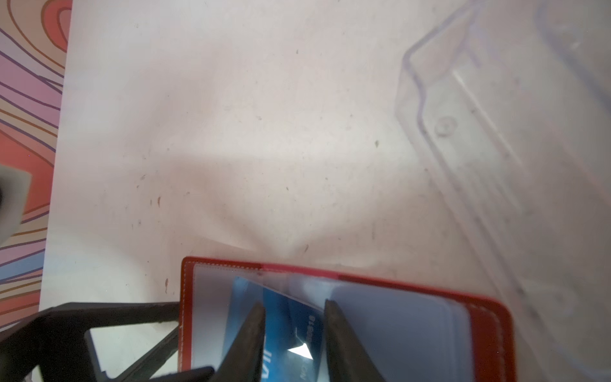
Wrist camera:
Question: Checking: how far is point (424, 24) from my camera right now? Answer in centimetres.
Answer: around 9.4 cm

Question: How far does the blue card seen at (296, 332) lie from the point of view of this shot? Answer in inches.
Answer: around 4.1 in

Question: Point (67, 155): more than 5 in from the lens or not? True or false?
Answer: true

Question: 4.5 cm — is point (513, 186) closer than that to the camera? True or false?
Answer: false

